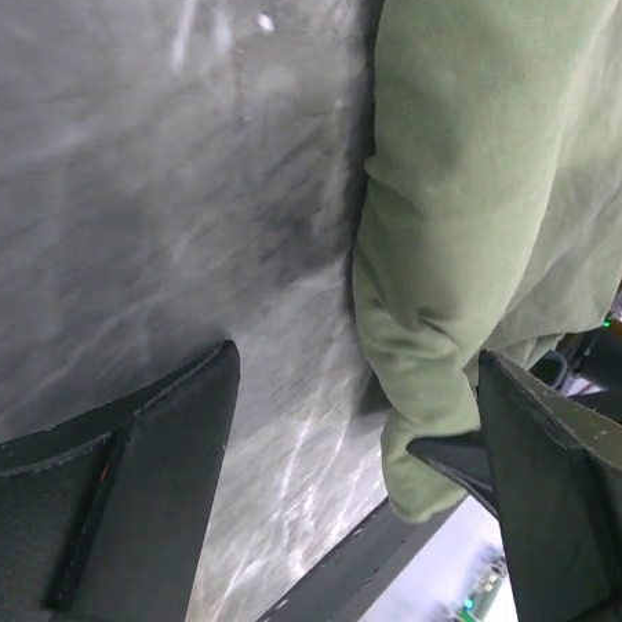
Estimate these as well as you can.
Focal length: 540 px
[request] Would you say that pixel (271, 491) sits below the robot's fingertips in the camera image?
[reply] yes
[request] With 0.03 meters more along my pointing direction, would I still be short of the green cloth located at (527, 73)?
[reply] yes
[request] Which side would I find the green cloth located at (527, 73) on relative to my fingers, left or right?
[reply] right
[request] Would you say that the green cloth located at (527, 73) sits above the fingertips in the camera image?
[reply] yes
